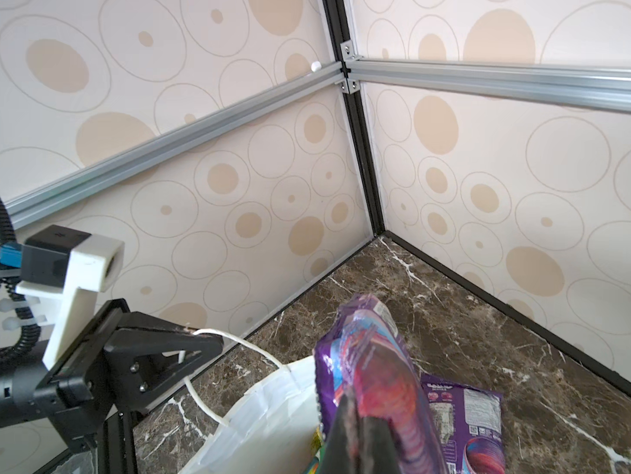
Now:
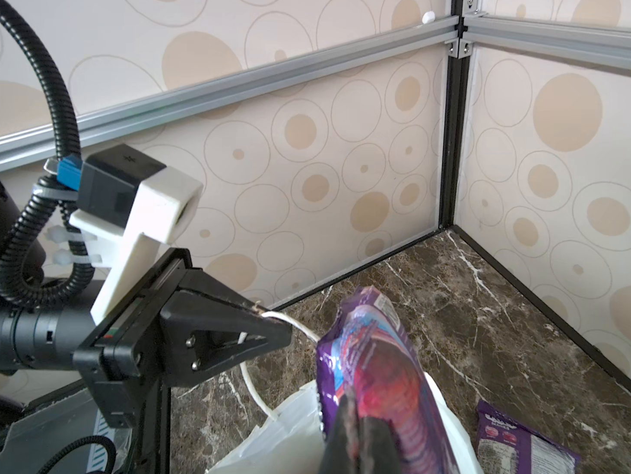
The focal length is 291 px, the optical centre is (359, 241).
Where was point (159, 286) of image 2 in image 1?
[101, 331]
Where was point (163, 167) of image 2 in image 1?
[89, 235]
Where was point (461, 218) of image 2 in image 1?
[390, 223]
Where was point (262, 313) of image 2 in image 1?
[193, 332]
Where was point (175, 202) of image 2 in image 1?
[102, 259]
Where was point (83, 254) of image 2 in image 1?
[29, 317]
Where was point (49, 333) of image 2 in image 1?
[6, 389]
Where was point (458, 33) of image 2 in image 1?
[345, 74]
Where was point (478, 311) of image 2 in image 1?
[413, 299]
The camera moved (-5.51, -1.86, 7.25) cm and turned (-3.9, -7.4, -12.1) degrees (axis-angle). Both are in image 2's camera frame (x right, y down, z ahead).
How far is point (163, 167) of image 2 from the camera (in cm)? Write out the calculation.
Match in image 1: (89, 235)
Lens distortion: small
Corrected for the turn = (89, 235) rotated by (3.9, 7.4, 12.1) degrees = (158, 169)
Parallax in x = 158 − 163 = -5 px, too small to triangulate
Depth by eye ≈ 16.5 cm
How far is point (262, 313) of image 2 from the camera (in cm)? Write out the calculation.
Match in image 1: (193, 332)
Lens distortion: small
Corrected for the turn = (193, 332) rotated by (3.9, 7.4, 12.1) degrees = (230, 276)
Parallax in y = 276 − 313 = -37 px
Pixels from centre = 276 − 241 = 35 px
Depth = (focal length × move down − pixels from centre × move ahead) / parallax = (291 × (-1.86) − 35 × 7.25) / (-37) = (-541.26 − 253.75) / (-37) = -795.01 / (-37) = 21.5 cm
